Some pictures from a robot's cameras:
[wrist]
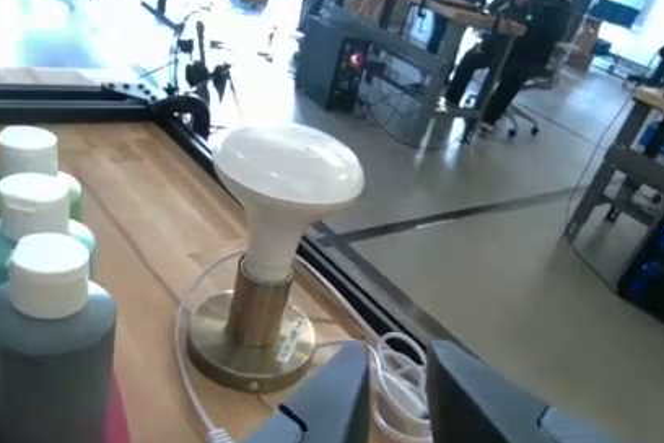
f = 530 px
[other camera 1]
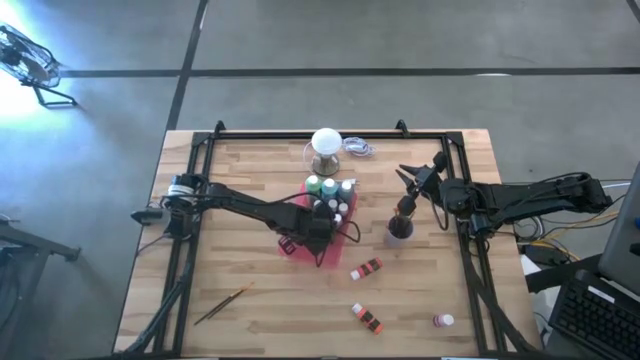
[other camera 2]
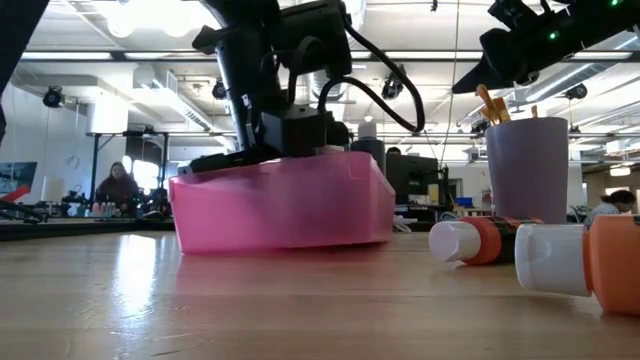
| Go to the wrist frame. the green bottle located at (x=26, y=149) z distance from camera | 250 mm |
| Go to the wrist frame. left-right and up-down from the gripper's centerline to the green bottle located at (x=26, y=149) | left 169 mm, up 25 mm |
